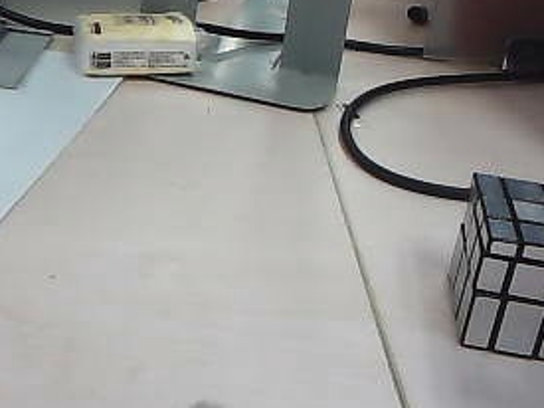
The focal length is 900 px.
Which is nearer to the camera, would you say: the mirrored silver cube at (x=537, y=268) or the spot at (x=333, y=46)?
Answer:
the mirrored silver cube at (x=537, y=268)
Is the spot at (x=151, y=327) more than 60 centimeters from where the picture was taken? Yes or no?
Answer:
no
